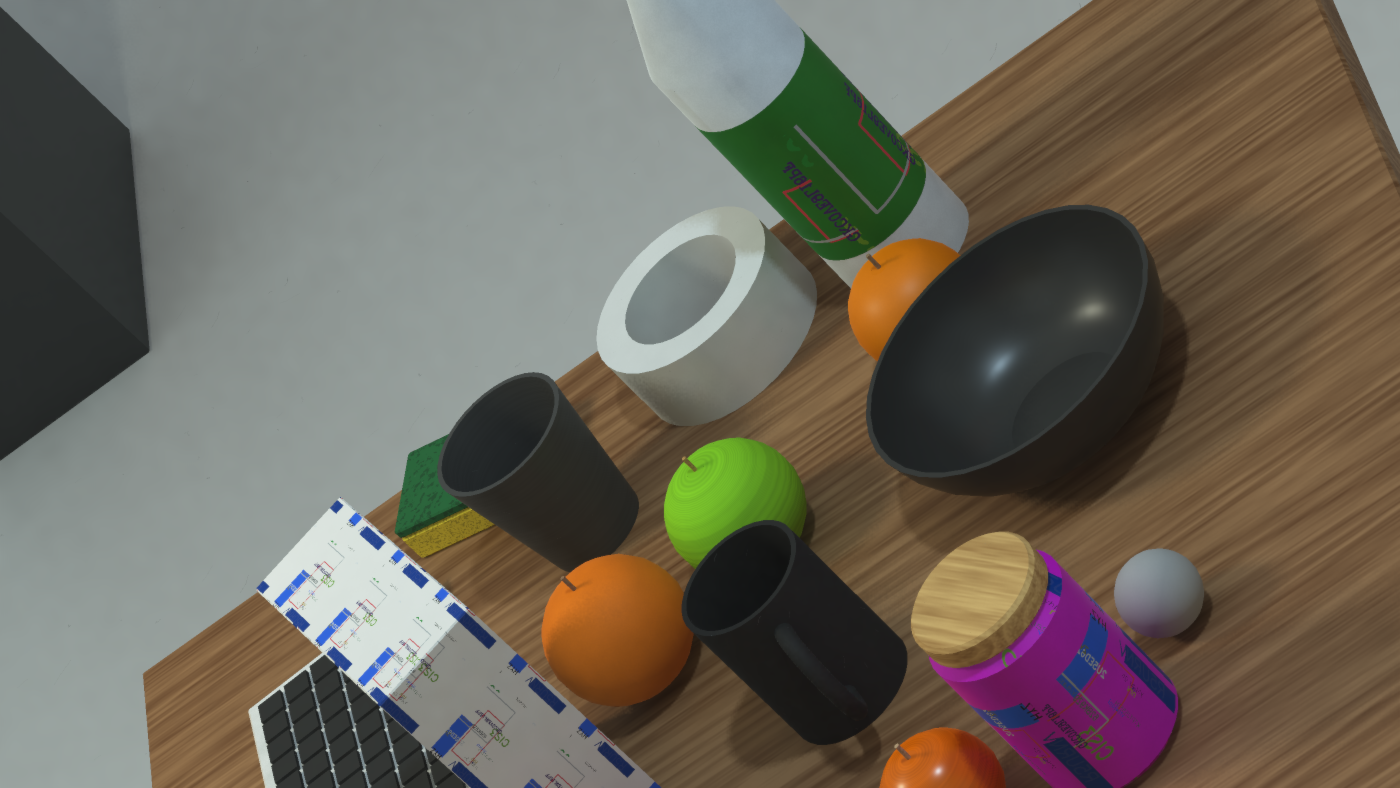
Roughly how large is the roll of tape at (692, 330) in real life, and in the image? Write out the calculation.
Actual span ~ 11.4 cm
Edges: (633, 390), (780, 243)
Span in pixels = sqrt((780 - 633)**2 + (390 - 243)**2) = 208 px
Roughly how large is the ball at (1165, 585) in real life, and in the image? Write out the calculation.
Actual span ~ 4.2 cm
Edges: (1127, 624), (1189, 562)
Span in pixels = sqrt((1189 - 1127)**2 + (624 - 562)**2) = 88 px
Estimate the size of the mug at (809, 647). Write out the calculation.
Actual span ~ 11.8 cm
Edges: (710, 550), (878, 716)
Span in pixels = sqrt((878 - 710)**2 + (716 - 550)**2) = 236 px
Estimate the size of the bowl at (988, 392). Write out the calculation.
Actual span ~ 16.8 cm
Edges: (906, 475), (1142, 239)
Span in pixels = sqrt((1142 - 906)**2 + (475 - 239)**2) = 334 px
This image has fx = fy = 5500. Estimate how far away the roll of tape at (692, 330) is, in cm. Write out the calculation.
Depth = focal length * actual span / span in pixels = 5500 * 11.4 / 208 = 301.4 cm
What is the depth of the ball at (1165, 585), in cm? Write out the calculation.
Depth = focal length * actual span / span in pixels = 5500 * 4.2 / 88 = 262.5 cm
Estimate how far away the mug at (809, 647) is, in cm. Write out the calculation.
Depth = focal length * actual span / span in pixels = 5500 * 11.8 / 236 = 275.0 cm
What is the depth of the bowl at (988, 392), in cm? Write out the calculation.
Depth = focal length * actual span / span in pixels = 5500 * 16.8 / 334 = 276.6 cm
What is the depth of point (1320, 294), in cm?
273.0
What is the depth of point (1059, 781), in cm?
258.5
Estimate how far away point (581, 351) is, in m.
4.473
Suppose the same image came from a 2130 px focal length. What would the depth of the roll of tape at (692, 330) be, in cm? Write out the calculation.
Depth = focal length * actual span / span in pixels = 2130 * 11.4 / 208 = 116.7 cm
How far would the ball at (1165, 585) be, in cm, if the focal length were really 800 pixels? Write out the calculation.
Depth = focal length * actual span / span in pixels = 800 * 4.2 / 88 = 38.2 cm
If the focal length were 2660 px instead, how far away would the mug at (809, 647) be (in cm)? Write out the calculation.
Depth = focal length * actual span / span in pixels = 2660 * 11.8 / 236 = 133.0 cm
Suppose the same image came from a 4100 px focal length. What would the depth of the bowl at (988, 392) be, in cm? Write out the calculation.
Depth = focal length * actual span / span in pixels = 4100 * 16.8 / 334 = 206.2 cm
